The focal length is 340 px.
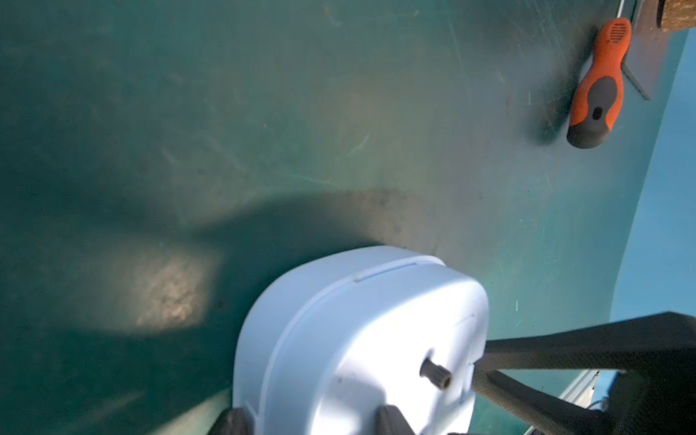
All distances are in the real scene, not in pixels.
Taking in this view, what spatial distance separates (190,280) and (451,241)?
13.2 cm

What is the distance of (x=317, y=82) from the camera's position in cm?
10.2

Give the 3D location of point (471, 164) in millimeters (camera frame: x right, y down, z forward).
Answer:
(61, -24, 175)

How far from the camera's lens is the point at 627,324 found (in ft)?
0.472

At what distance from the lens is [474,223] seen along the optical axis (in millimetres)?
191

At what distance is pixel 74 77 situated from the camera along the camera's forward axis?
0.203 ft

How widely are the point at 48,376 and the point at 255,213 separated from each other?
6.0cm

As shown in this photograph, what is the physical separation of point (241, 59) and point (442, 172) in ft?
0.342

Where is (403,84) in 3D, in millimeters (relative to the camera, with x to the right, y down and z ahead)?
(20, -46, 128)

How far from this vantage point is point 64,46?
0.197 ft

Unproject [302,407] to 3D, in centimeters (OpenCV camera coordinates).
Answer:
(-1.1, 4.1, 7.7)

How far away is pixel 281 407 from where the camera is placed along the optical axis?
0.264ft

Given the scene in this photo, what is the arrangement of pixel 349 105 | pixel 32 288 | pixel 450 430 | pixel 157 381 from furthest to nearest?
pixel 450 430, pixel 349 105, pixel 157 381, pixel 32 288

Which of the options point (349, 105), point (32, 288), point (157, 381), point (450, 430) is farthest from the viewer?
point (450, 430)

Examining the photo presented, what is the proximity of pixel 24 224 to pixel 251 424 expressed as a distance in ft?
0.224

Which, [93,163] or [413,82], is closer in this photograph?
[93,163]

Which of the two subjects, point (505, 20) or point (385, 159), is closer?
point (385, 159)

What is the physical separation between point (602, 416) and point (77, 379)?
17.5cm

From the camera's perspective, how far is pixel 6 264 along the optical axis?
0.197 ft

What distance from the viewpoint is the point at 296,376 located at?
0.265 feet

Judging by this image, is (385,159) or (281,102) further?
(385,159)

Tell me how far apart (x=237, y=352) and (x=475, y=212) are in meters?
0.142

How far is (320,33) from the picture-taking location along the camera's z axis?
0.325 feet
